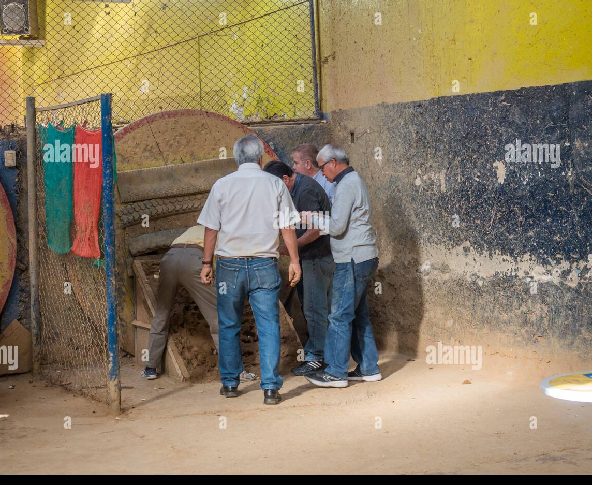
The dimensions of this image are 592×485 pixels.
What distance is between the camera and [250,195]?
548 centimetres

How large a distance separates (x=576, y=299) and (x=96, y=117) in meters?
5.01

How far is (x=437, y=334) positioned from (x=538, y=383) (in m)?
1.13

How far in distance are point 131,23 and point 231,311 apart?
26.2ft

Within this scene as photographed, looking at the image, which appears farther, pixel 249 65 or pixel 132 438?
pixel 249 65

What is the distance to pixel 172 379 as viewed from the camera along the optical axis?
6.34 metres

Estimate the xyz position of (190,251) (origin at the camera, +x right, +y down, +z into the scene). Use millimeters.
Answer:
(-827, 73, 6197)

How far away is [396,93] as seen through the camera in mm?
6953

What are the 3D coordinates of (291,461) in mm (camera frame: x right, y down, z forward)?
(-26, 1173, 4234)

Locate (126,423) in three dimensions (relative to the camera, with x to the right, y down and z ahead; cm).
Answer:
(-110, 118, 516)

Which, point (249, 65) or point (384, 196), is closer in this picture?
point (384, 196)

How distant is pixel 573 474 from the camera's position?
3.80 m

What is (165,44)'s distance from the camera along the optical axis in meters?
11.7

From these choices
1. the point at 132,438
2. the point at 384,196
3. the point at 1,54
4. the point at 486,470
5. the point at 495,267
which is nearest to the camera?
the point at 486,470

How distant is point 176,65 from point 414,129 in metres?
5.63

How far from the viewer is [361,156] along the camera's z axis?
7503 millimetres

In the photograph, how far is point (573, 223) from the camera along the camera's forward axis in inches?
212

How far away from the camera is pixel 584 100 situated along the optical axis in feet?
17.2

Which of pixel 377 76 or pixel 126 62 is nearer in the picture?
pixel 377 76

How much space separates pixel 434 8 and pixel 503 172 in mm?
1555

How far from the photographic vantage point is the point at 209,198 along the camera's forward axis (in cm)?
558

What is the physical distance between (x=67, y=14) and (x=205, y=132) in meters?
7.01

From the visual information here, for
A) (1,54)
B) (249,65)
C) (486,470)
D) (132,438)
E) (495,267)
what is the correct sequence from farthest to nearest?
1. (1,54)
2. (249,65)
3. (495,267)
4. (132,438)
5. (486,470)
